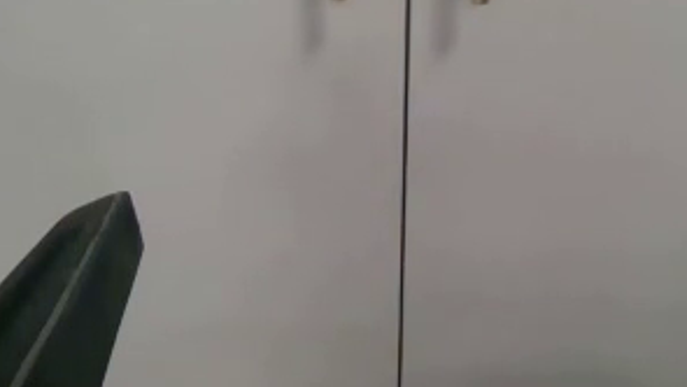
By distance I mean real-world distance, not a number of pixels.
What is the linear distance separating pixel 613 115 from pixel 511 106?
0.236 feet

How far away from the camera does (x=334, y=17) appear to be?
19.63 inches

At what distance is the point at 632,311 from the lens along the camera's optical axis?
2.116 ft

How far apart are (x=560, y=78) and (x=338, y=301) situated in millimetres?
274

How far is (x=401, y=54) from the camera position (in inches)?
20.12

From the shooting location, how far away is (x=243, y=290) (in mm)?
660

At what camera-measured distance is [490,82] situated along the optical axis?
518 mm

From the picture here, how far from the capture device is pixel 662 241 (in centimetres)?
59.3

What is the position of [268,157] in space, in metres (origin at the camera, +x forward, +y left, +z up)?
(0.570, 0.054, 0.026)

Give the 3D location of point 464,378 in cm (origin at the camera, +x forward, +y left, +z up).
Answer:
(72.0, -11.8, -18.0)

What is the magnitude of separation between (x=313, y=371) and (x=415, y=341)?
0.108 metres

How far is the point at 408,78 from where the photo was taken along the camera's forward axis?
20.56 inches

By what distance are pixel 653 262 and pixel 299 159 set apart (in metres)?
0.299

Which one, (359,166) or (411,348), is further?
(411,348)

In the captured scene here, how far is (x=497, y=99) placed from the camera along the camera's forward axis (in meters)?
0.525

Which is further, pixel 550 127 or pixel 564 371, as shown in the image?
pixel 564 371

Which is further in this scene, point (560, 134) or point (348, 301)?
point (348, 301)

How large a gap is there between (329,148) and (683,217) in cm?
27.8

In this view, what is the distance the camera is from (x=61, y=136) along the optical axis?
1.870 ft

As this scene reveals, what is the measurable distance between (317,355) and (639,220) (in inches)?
12.38

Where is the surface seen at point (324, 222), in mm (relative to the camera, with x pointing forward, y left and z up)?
(607, 14, -24)
